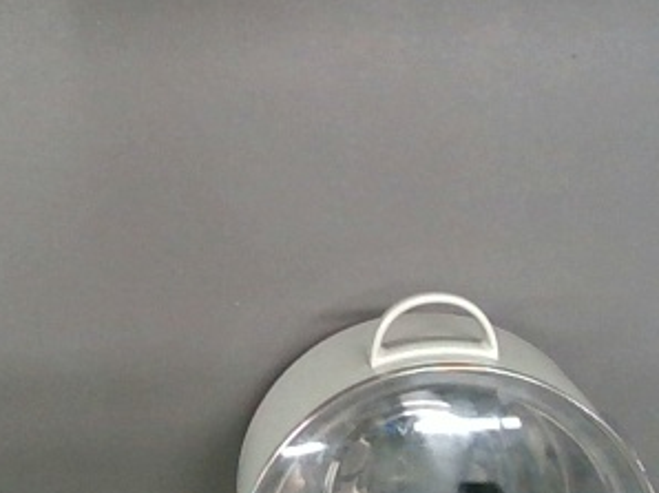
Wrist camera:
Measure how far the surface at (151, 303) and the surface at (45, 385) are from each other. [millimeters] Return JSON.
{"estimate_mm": 97}
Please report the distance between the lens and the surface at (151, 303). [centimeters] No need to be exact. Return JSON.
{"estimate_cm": 59}
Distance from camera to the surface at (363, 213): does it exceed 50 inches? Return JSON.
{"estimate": false}
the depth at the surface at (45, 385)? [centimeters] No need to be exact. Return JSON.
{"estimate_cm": 60}
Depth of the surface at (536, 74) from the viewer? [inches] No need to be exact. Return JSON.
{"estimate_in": 23}
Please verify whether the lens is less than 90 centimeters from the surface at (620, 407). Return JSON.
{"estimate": true}
